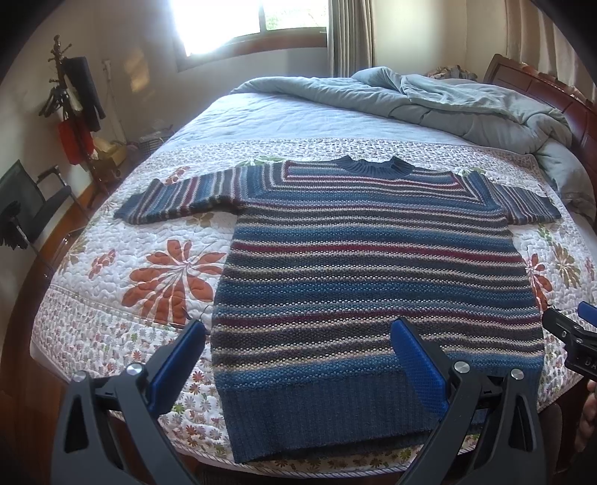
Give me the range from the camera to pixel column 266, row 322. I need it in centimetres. 25.9 cm
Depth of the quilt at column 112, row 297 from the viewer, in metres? 0.286 m
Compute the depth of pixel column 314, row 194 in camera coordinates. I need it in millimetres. 417 mm
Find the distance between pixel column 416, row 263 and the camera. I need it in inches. 11.7 in
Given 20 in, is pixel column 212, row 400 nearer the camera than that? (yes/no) yes
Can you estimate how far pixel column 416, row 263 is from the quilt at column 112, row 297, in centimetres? 48.6 cm
